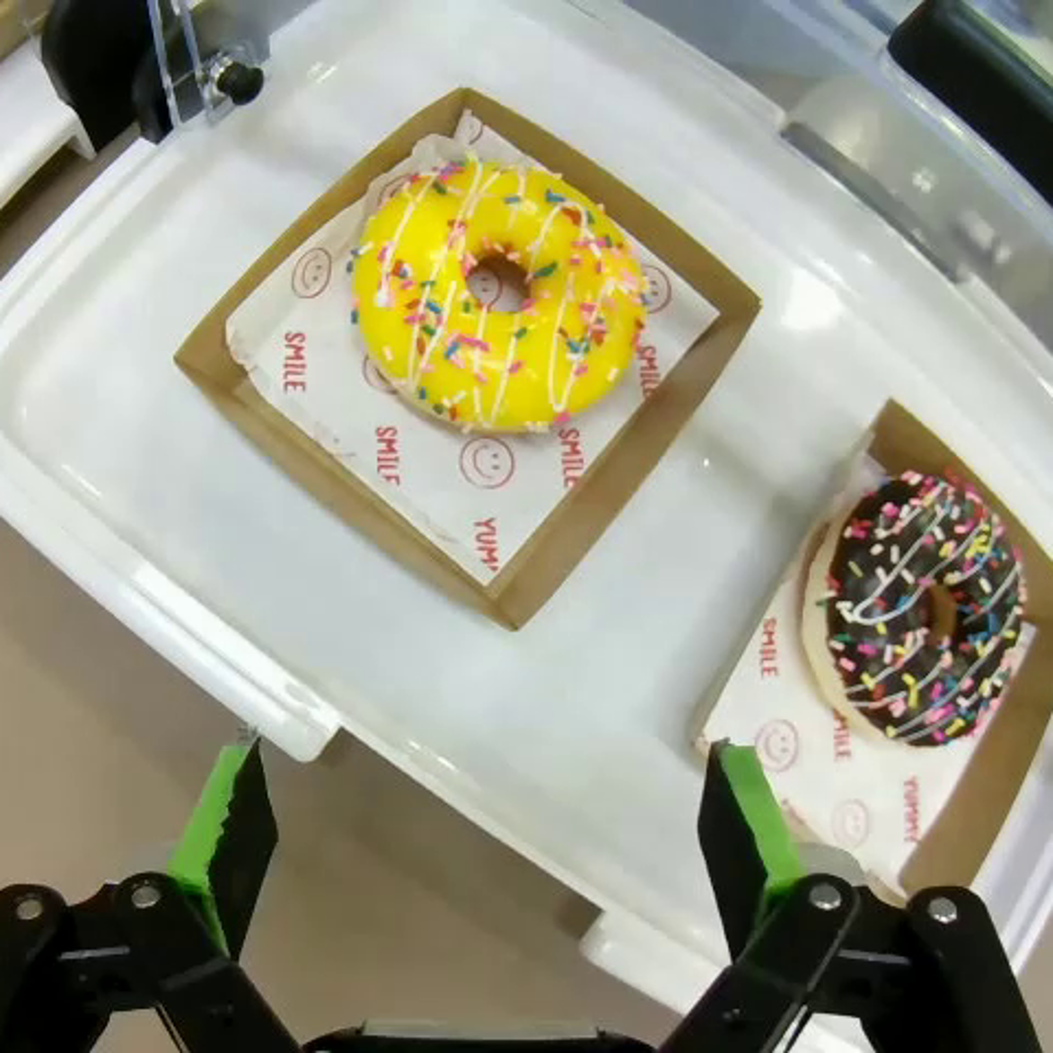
please estimate depth for the sprinkled donut at <918, 593> Answer: around 23.7 centimeters
Planning a pinch grasp on the yellow donut at <494, 371>: how wide is it? Answer: around 9.0 centimeters
Wider than 27 centimeters? I mean the box at <582, 516>. Answer: no
What distance separates the box at <582, 516> from the camera? Answer: around 25.1 centimeters
